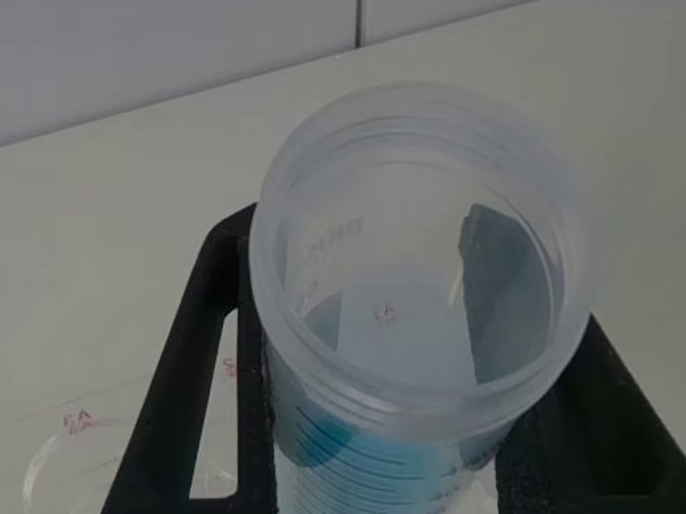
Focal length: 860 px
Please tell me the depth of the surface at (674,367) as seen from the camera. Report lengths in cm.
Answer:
28.9 centimetres
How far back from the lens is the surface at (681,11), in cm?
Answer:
43.1 centimetres
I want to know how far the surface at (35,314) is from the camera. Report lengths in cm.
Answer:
29.6 centimetres
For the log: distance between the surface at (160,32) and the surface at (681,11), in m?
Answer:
0.258 metres
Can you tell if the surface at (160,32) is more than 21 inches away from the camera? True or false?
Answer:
False
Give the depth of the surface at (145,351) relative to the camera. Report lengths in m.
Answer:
0.287 metres
